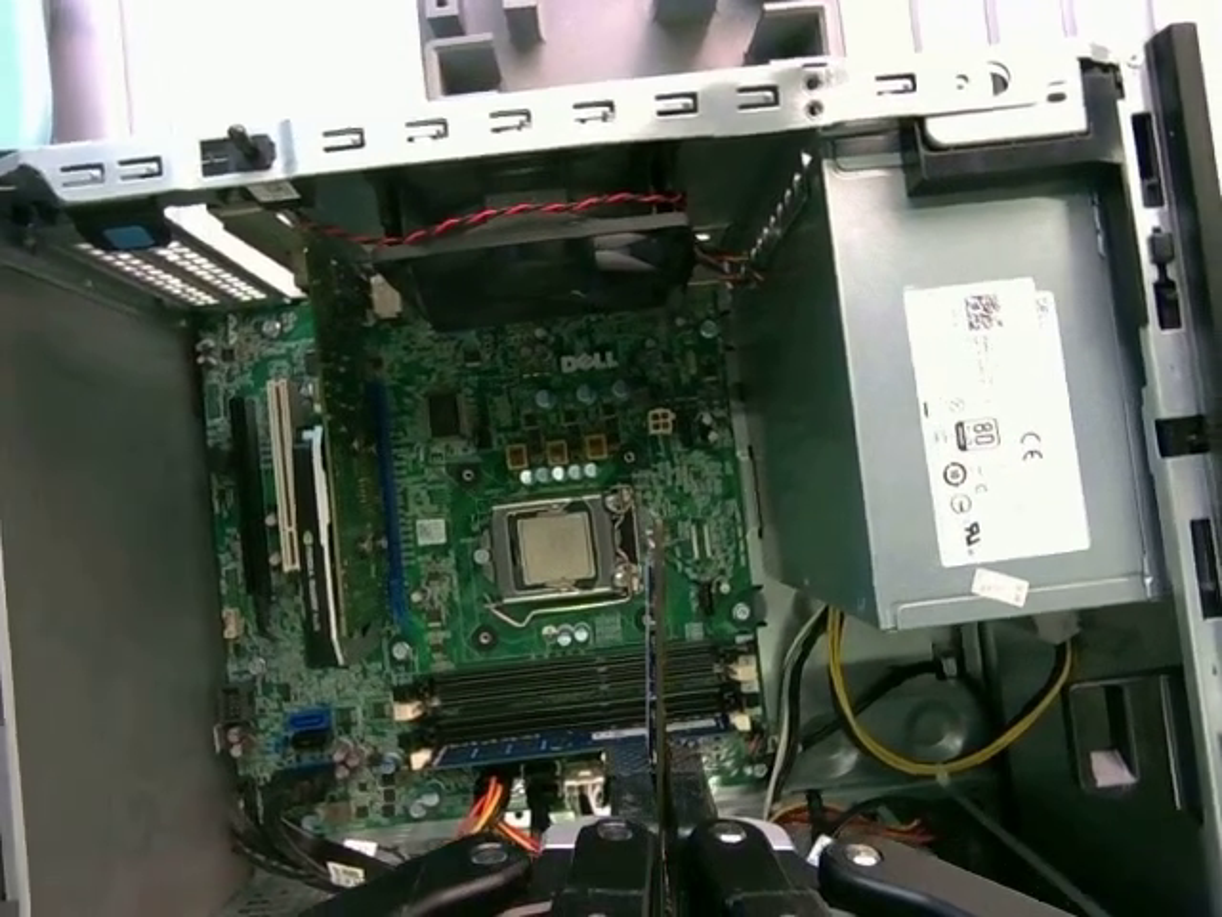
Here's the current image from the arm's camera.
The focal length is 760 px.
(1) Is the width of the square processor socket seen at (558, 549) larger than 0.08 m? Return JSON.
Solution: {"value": false}
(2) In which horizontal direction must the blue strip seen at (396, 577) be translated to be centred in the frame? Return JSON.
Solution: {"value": "right"}
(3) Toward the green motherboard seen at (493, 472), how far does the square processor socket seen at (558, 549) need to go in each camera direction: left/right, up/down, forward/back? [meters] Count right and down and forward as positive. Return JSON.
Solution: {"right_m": -0.030, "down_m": -0.034, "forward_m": 0.006}
